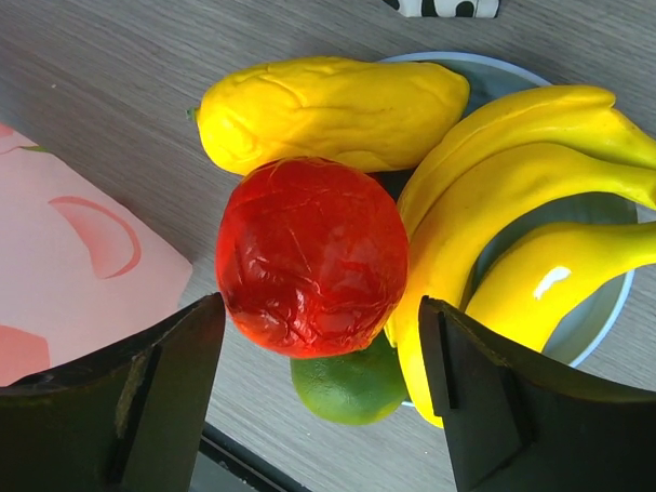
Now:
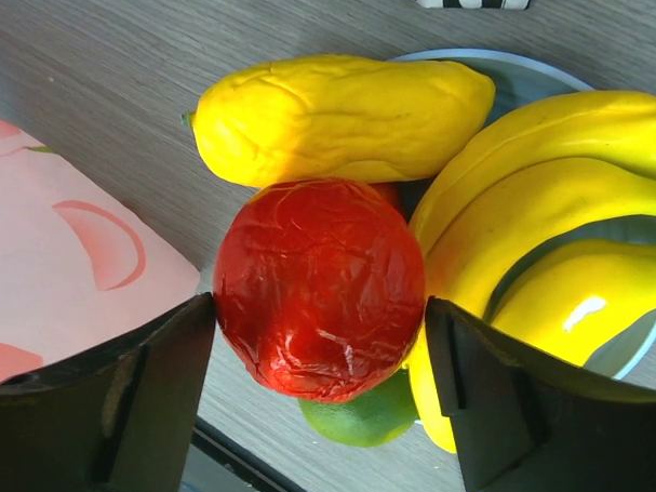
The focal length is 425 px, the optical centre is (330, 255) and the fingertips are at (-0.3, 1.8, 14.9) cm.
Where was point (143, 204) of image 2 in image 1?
[140, 204]
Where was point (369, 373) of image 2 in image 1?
[360, 327]
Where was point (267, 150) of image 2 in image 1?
[265, 141]
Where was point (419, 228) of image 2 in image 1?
[404, 212]
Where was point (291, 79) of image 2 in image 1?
[286, 77]
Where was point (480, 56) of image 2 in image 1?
[455, 58]
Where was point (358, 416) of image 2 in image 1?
[350, 392]
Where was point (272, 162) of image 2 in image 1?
[270, 152]
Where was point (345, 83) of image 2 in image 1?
[334, 80]
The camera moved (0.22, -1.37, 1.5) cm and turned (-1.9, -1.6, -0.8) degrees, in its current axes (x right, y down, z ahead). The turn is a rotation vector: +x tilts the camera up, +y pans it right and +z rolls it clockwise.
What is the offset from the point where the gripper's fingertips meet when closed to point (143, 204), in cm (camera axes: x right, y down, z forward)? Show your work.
Same point in image 1: (140, 204)
Lens distortion: small
Corrected for the turn = (140, 204) rotated by (1.9, 1.6, 0.8) degrees = (154, 188)
Shift in y = 188 - 204 = -16 px
Pixels from centre = 188 - 255 = -67 px
Depth = (focal length * move down - pixels from centre * move ahead) / shift = (425 * (-1.37) - (-67) * 1.5) / (-16) = (-582.25 - (-100.5)) / (-16) = -481.75 / (-16) = 30.1 cm
Right of the camera ≈ -13.4 cm
Down from the camera ≈ -3.6 cm
Offset = (right, down, depth) - fingertips = (-13.4, -3.6, 30.1) - (-0.3, 1.8, 14.9) = (-13.1, -5.4, 15.2) cm
Between the fingers? no
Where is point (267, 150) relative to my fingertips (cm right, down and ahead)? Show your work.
Same point in image 1: (265, 141)
Lens distortion: small
Corrected for the turn = (265, 141) rotated by (1.9, 1.6, 0.8) degrees = (278, 125)
Shift in y = 125 - 150 = -25 px
Pixels from centre = 125 - 255 = -130 px
Depth = (focal length * move down - pixels from centre * move ahead) / shift = (425 * (-1.37) - (-130) * 1.5) / (-25) = (-582.25 - (-195)) / (-25) = -387.25 / (-25) = 15.5 cm
Right of the camera = (x - centre x) * depth / focal length = (267 - 330) * 15.5 / 425 = -2.3 cm
Down from the camera = (y - centre y) * depth / focal length = (150 - 255) * 15.5 / 425 = -3.8 cm
Offset = (right, down, depth) - fingertips = (-2.3, -3.8, 15.5) - (-0.3, 1.8, 14.9) = (-2.0, -5.6, 0.6) cm
Between the fingers? no
